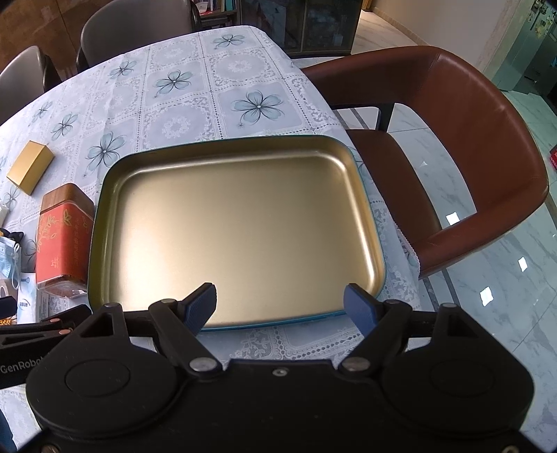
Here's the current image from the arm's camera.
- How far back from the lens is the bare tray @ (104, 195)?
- 27 cm
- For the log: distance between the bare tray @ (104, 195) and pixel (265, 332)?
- 25 cm
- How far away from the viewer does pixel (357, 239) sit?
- 28 cm
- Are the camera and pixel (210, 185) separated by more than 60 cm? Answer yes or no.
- no
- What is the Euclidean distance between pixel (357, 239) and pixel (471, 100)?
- 56 cm
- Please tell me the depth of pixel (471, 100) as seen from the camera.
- 48 cm
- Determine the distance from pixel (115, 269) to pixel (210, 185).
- 16 cm
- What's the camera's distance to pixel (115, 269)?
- 26 cm
